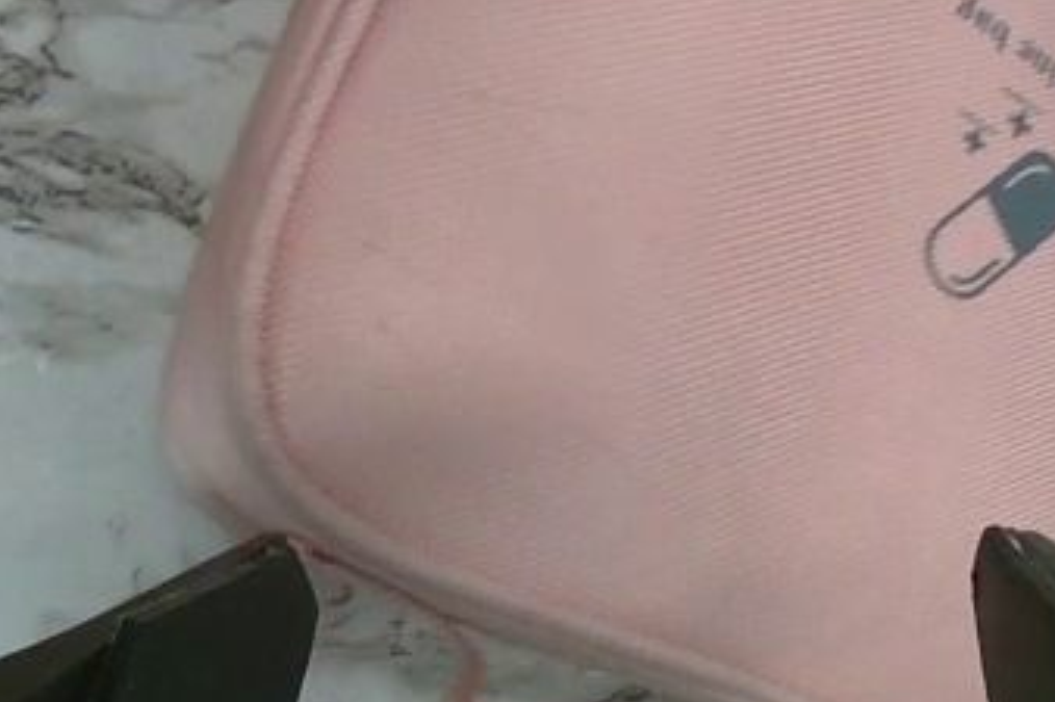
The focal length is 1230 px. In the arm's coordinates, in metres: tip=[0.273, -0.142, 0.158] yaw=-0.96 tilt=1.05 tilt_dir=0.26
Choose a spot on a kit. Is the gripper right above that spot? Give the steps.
Kit: pixel (750, 204)
Where the gripper would land: (492, 548)
Gap right in the picture ≈ 0.046 m
Gap up in the picture ≈ 0.059 m
Picture right, in the arm's axes = (cos(yaw), sin(yaw)) = (cos(-0.96), sin(-0.96)) = (0.574, -0.819)
Picture up, in the arm's axes = (-sin(yaw), cos(yaw)) = (0.819, 0.574)
Move = gap right × picture right + gap up × picture up = 0.046 × (0.574, -0.819) + 0.059 × (0.819, 0.574) = (0.075, -0.004) m
Target = tip + move = (0.273, -0.142) + (0.075, -0.004) = (0.348, -0.146) m
Length of the move = √(0.075² + (-0.004)²) = 0.075 m
Lined up (within 0.02 m)? 0.075 ≥ 0.02, so no
